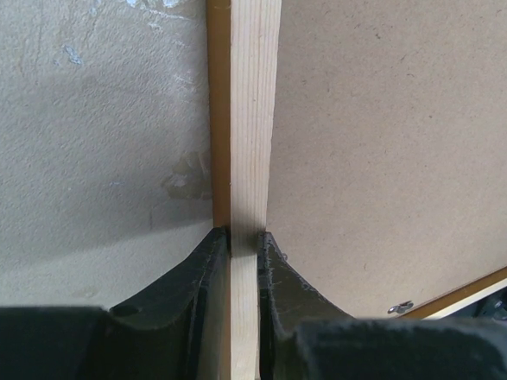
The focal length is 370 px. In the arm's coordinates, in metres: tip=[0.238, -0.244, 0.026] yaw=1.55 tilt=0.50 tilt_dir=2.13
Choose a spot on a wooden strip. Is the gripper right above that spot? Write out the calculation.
Wooden strip: pixel (440, 307)
Going straight down, the gripper lands at: (229, 216)
Error right in the picture ≈ 0.180 m
Error up in the picture ≈ -0.156 m
Picture right, in the arm's axes = (cos(yaw), sin(yaw)) = (cos(1.55), sin(1.55)) = (0.021, 1.000)
Picture up, in the arm's axes = (-sin(yaw), cos(yaw)) = (-1.000, 0.021)
Move = error right × picture right + error up × picture up = 0.180 × (0.021, 1.000) + (-0.156) × (-1.000, 0.021) = (0.160, 0.177) m
Target = tip + move = (0.238, -0.244) + (0.160, 0.177) = (0.398, -0.067) m
Distance to move = √(0.160² + 0.177²) = 0.239 m
Lined up (within 0.02 m)? 0.239 ≥ 0.02, so no
